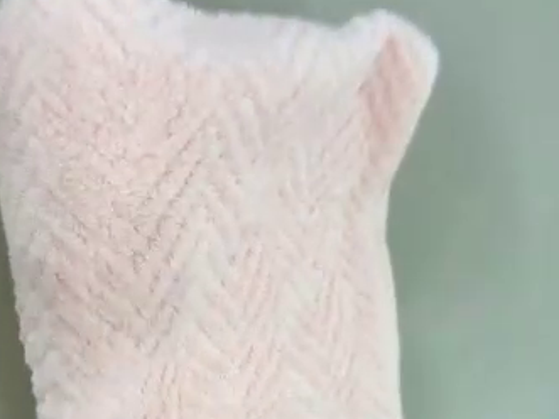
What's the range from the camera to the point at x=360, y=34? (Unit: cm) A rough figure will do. 24 cm
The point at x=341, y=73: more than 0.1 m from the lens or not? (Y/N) Y
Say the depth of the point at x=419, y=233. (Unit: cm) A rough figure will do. 42 cm
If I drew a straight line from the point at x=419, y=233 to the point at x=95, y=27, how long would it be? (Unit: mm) 296 mm
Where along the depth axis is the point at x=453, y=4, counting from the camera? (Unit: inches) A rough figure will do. 17 in
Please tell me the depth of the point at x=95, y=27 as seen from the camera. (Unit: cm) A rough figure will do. 17 cm
